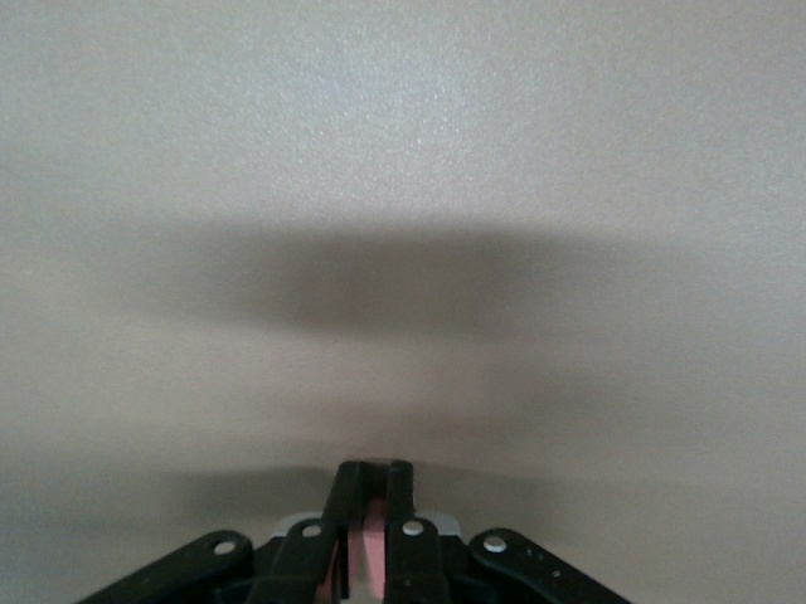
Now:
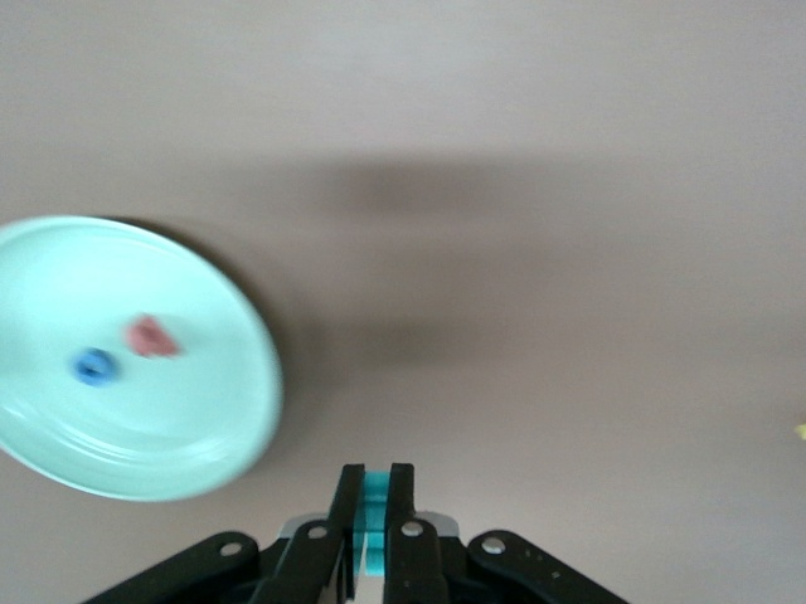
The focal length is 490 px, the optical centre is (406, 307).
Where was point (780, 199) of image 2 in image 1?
[655, 395]
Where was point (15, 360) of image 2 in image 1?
out of view
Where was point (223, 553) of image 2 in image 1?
on the gripper
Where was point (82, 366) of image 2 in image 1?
out of view
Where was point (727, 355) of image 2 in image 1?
out of view
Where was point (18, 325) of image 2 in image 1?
out of view
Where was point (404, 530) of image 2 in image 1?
on the gripper
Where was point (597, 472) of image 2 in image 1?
out of view
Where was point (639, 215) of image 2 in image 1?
[385, 388]
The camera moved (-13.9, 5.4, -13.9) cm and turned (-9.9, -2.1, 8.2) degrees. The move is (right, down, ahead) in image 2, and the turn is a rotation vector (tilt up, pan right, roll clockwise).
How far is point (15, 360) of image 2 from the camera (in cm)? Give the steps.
Match in image 1: out of view, so can't triangulate
Depth ≈ 31.1 cm
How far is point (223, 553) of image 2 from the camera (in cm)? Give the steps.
Match in image 1: it moves with the camera, so can't triangulate
Depth ≈ 10.6 cm
